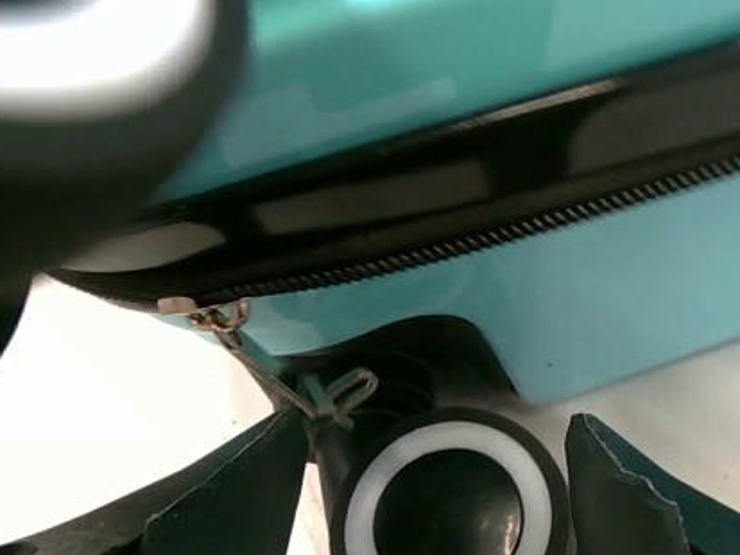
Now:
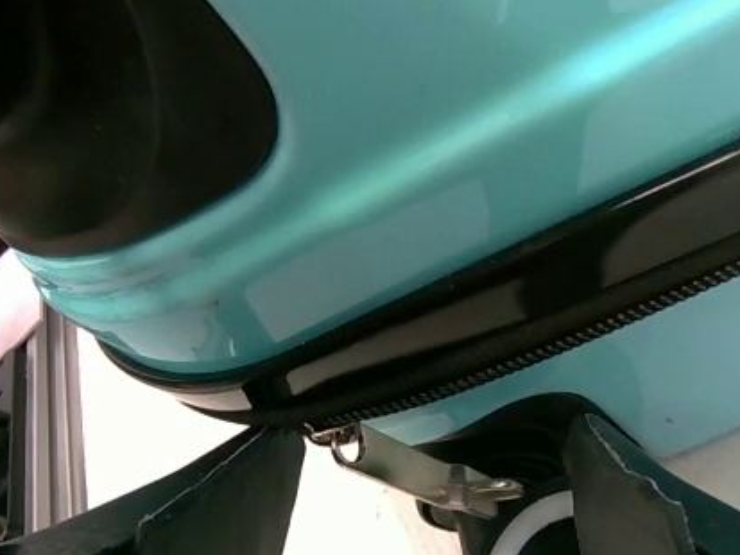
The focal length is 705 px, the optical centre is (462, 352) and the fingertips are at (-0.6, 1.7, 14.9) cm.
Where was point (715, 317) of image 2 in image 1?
[616, 257]
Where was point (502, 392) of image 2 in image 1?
[395, 304]
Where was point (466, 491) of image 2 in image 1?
[339, 405]
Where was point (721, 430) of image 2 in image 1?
[596, 382]
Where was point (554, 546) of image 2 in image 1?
[423, 474]
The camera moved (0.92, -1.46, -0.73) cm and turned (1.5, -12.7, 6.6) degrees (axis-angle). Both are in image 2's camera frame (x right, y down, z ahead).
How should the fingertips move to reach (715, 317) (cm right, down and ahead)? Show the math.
Same point in image 1: (616, 257)
Lens distortion: small
With the camera's turn undone = (616, 257) rotated by (-1.5, 12.7, -6.6) degrees = (778, 242)
Disparity in y = 242 − 317 = -75 px
Pixels from centre = 242 − 352 = -110 px
Depth = (focal length × move down − pixels from centre × move ahead) ÷ disparity = (705 × (-1.46) − (-110) × (-0.73)) ÷ (-75) = (-1029.3 − 80.3) ÷ (-75) = -1109.6 ÷ (-75) = 14.8 cm
Right of the camera = (x − centre x) × depth ÷ focal length = (715 − 462) × 14.8 ÷ 705 = 5.3 cm
Down from the camera = (y − centre y) × depth ÷ focal length = (317 − 352) × 14.8 ÷ 705 = -0.7 cm
Offset = (right, down, depth) − fingertips = (5.3, -0.7, 14.8) − (-0.6, 1.7, 14.9) = (5.9, -2.4, -0.1) cm
Between the fingers? no
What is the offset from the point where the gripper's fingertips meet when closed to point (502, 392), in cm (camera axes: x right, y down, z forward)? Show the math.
Same point in image 1: (395, 304)
Lens distortion: small
With the camera's turn undone = (395, 304) rotated by (-1.5, 12.7, -6.6) degrees = (548, 321)
Disparity in y = 321 − 392 = -71 px
Pixels from centre = 321 − 352 = -31 px
Depth = (focal length × move down − pixels from centre × move ahead) ÷ disparity = (705 × (-1.46) − (-31) × (-0.73)) ÷ (-71) = (-1029.3 − 22.63) ÷ (-71) = -1051.93 ÷ (-71) = 14.8 cm
Right of the camera = (x − centre x) × depth ÷ focal length = (502 − 462) × 14.8 ÷ 705 = 0.8 cm
Down from the camera = (y − centre y) × depth ÷ focal length = (392 − 352) × 14.8 ÷ 705 = 0.8 cm
Offset = (right, down, depth) − fingertips = (0.8, 0.8, 14.8) − (-0.6, 1.7, 14.9) = (1.4, -0.9, -0.1) cm
Between the fingers? maybe
